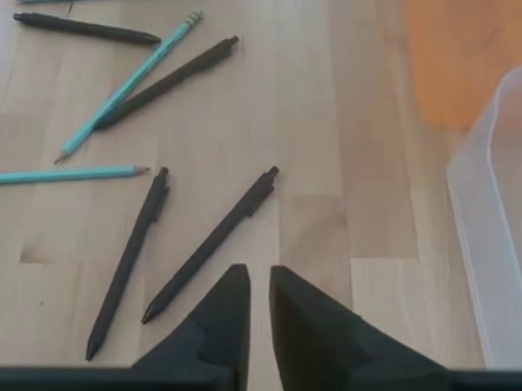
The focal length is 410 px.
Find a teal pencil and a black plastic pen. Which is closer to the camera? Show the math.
Teal pencil: pixel (106, 172), depth ≈ 31.3 cm
Black plastic pen: pixel (215, 55), depth ≈ 34.8 cm
Depths: 31.3 < 34.8
Answer: teal pencil
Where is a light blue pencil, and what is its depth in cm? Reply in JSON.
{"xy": [72, 144], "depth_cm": 32.4}
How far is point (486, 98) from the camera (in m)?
0.32
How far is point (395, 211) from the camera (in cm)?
29.2
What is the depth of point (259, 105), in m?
0.33
